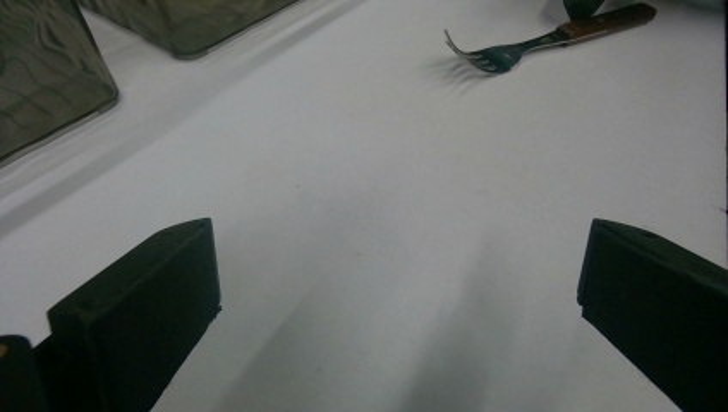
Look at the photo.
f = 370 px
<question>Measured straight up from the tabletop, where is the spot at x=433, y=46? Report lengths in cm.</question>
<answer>0.0</answer>
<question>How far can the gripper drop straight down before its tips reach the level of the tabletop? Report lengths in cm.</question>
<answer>2.9</answer>
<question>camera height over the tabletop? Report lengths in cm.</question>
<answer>12.3</answer>
